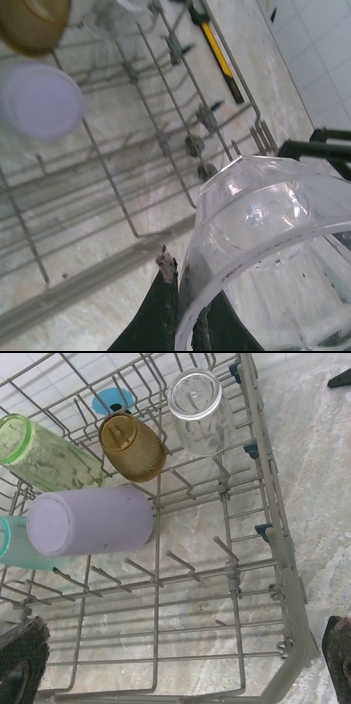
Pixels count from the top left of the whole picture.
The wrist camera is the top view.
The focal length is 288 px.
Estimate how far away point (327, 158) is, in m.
0.183
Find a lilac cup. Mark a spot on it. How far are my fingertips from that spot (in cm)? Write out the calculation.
Where the fingertips would meet: pixel (185, 275), depth ≈ 9.6 cm
Lilac cup: pixel (36, 99), depth ≈ 22.7 cm
Forward = object depth - fingertip depth = 22.7 - 9.6 = 13.1 cm
Right of the fingertips ≈ -11.7 cm
Down from the fingertips ≈ -9.5 cm
Total distance = √(forward² + right² + down²) = √(13.1² + (-11.7)² + (-9.5)²) = 20.0 cm
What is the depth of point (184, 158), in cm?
44.3
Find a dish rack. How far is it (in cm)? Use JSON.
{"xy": [167, 139], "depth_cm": 43.9}
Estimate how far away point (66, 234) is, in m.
0.355
